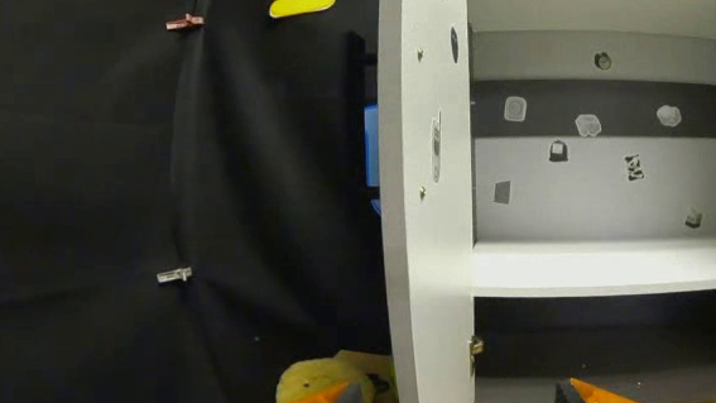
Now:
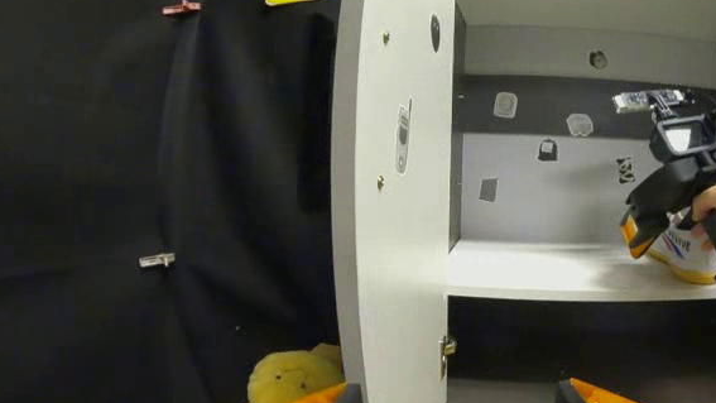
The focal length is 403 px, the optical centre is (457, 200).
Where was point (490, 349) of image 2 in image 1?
[514, 347]
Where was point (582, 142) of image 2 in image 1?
[591, 142]
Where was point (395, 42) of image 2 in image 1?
[427, 56]
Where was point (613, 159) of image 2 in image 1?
[622, 157]
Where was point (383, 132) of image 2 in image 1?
[422, 144]
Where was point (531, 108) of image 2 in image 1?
[540, 110]
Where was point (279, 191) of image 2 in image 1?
[294, 201]
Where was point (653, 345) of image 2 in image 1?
[670, 336]
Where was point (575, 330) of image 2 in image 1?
[593, 325]
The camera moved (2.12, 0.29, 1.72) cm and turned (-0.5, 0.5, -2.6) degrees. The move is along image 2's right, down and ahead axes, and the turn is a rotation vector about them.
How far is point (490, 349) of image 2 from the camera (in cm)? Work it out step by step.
Same point in image 1: (514, 347)
Lens distortion: too large to triangulate
Estimated depth ≈ 63.2 cm
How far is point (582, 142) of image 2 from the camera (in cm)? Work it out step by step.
Same point in image 1: (591, 142)
Lens distortion: too large to triangulate
Estimated depth ≈ 69.4 cm
